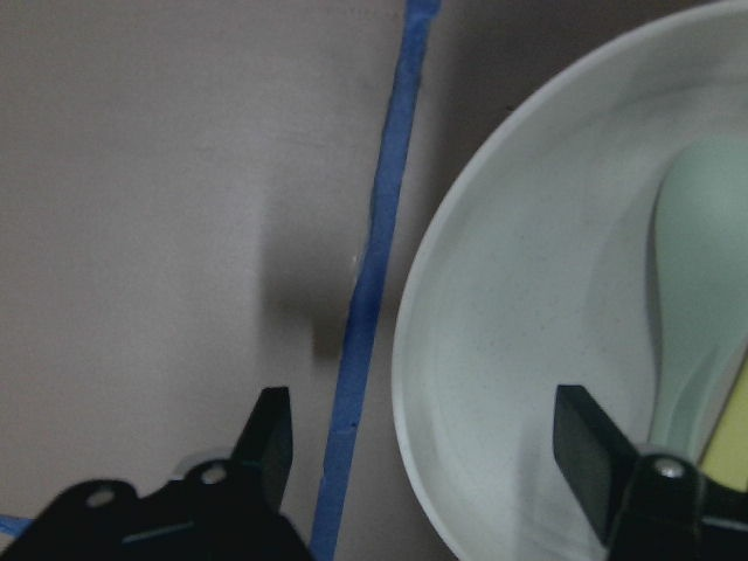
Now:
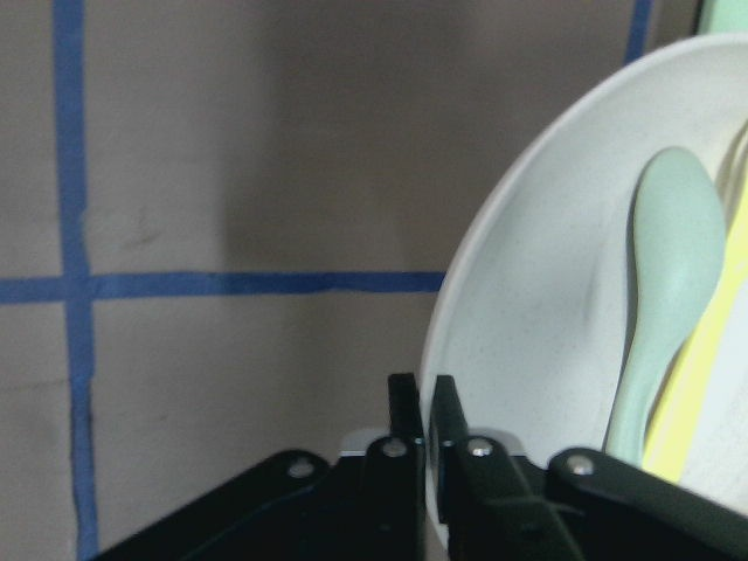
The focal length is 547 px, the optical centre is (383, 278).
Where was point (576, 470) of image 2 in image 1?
on the gripper
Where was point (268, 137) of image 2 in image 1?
out of view
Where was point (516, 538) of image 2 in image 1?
on the gripper
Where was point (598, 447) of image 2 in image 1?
out of view
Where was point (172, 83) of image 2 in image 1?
out of view
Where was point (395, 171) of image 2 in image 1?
out of view
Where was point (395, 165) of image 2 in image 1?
out of view
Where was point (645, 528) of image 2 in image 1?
on the gripper
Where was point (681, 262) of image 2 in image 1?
out of view
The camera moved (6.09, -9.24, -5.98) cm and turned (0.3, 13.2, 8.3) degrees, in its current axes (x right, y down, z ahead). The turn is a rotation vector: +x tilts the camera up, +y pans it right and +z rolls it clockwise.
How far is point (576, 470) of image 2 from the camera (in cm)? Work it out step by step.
In image 1: it moves with the camera, so can't triangulate
Depth ≈ 10.5 cm
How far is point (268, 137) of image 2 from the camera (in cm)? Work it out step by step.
In image 1: out of view, so can't triangulate
Depth ≈ 21.4 cm
